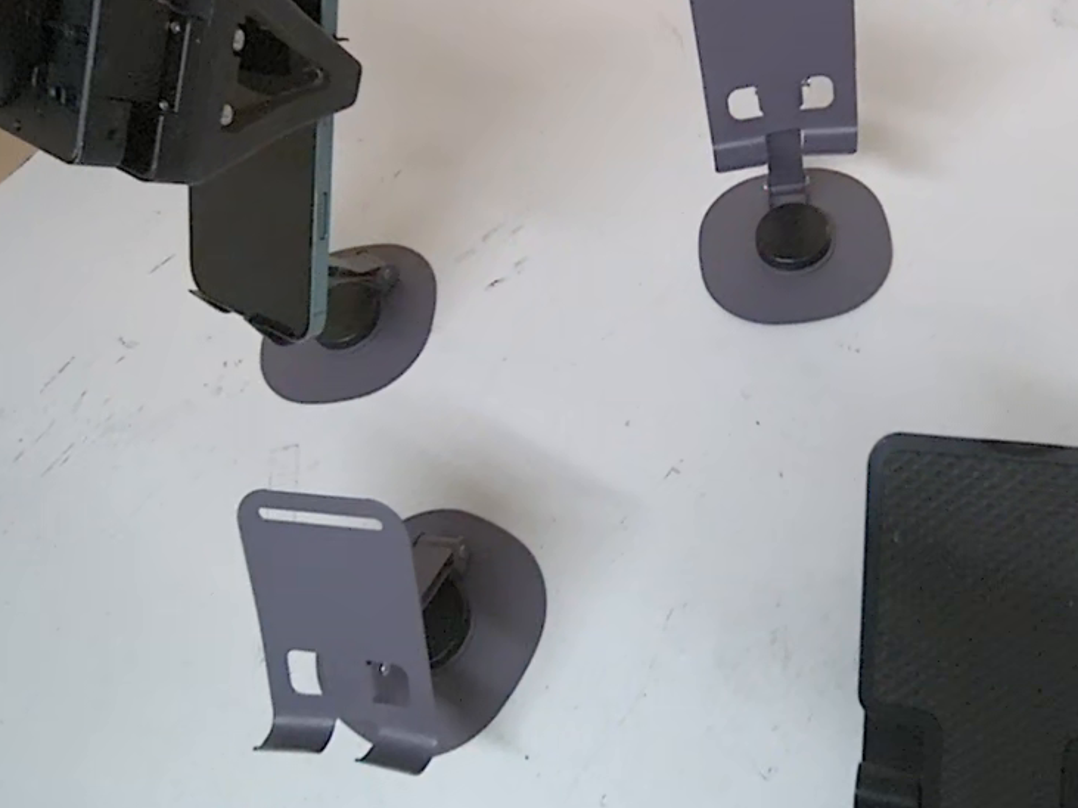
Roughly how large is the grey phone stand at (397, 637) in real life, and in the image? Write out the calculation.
Actual span ≈ 9.5 cm
Edge pixels: (260, 622), (534, 653)
Span in pixels = √((534 - 260)² + (653 - 622)²) = 276 px
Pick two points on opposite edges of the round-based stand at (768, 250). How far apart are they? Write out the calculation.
Actual span ≈ 8.2 cm
Edge pixels: (699, 260), (888, 234)
Span in pixels = √((888 - 699)² + (260 - 234)²) = 191 px
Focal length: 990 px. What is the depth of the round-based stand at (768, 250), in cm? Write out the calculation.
Depth = focal length × actual span / span in pixels = 990 × 8.2 / 191 = 42.5 cm
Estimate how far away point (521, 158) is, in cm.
50.0
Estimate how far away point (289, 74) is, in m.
0.338
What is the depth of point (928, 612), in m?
0.239
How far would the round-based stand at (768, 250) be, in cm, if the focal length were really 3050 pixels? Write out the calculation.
Depth = focal length × actual span / span in pixels = 3050 × 8.2 / 191 = 130.9 cm
